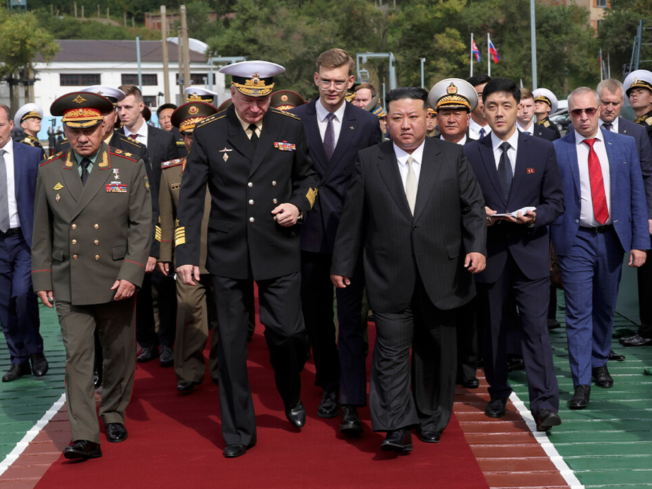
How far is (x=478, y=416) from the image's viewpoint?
6.22m

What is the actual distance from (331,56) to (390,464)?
2.61 m

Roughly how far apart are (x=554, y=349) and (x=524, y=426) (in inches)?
94.8

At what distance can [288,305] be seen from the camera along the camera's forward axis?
5727 millimetres

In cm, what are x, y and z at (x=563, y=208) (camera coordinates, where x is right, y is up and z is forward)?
(149, 23, 599)

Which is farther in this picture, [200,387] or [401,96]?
[200,387]

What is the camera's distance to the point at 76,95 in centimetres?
582

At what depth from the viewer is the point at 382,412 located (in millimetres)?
5414

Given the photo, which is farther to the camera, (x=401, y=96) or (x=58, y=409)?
(x=58, y=409)

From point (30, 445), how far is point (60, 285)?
1044 millimetres

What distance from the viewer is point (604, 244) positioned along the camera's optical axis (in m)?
6.49

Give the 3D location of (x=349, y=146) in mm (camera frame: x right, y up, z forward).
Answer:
(151, 631, 6206)

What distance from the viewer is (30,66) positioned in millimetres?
69157

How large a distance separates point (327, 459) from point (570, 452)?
4.51 feet

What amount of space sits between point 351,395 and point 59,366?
337cm

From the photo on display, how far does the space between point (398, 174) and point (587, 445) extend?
1907 millimetres

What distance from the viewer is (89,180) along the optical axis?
580 cm

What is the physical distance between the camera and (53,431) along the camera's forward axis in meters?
6.31

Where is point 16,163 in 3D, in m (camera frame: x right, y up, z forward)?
(-2.43, 0.64, 7.69)

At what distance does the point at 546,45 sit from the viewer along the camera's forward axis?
251 feet

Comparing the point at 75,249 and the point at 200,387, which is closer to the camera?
the point at 75,249
